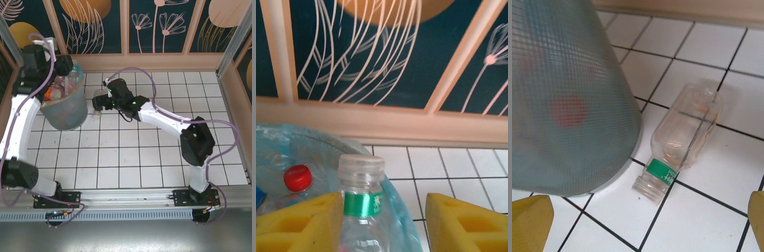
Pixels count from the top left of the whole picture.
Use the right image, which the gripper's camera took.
[request] Determine the axial distance between the fingertips and the tiles at (739,100). [centimetres] Roughly is fine.
[reply] 23 centimeters
[request] Sideways adjustment for the tiles at (739,100)? [centimetres] Roughly is fine.
[reply] right by 14 centimeters
